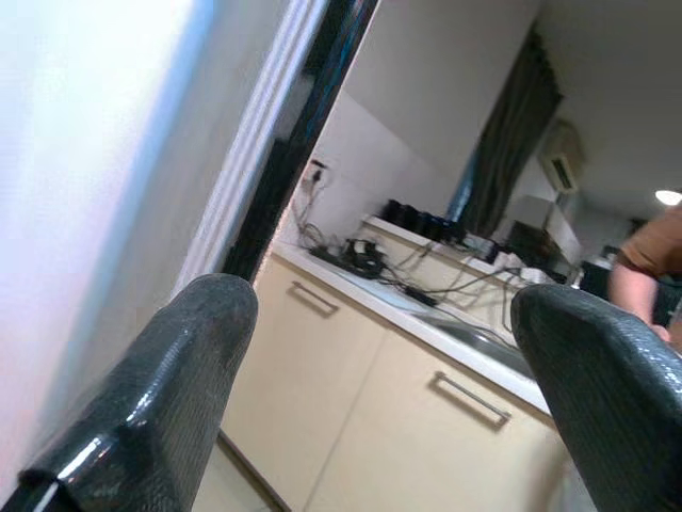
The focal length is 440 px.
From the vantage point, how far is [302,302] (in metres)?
1.207

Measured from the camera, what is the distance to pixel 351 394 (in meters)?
1.099

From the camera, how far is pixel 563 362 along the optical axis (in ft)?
0.265

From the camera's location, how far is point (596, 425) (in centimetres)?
7.0

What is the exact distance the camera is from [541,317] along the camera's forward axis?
3.61 inches

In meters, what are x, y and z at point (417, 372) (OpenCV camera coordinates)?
(0.176, 0.268, 1.029)

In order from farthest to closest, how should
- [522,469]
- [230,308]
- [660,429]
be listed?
[522,469] > [230,308] > [660,429]

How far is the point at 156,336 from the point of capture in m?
0.069

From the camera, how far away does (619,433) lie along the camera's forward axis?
0.065m

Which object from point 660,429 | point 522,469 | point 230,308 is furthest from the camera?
point 522,469

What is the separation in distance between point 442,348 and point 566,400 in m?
0.939

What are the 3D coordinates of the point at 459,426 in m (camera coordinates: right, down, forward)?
(0.260, 0.371, 0.970)

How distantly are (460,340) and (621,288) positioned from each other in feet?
1.228

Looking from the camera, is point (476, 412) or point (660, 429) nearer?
point (660, 429)

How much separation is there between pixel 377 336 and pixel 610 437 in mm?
1032

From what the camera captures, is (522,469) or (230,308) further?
(522,469)

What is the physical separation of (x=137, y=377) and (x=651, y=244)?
112.9 centimetres

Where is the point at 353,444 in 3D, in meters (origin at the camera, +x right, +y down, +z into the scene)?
(0.027, 0.456, 1.079)

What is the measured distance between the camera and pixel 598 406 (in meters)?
0.070

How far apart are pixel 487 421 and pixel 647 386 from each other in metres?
0.984

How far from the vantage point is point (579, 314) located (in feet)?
0.262

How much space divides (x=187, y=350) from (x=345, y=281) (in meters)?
1.082
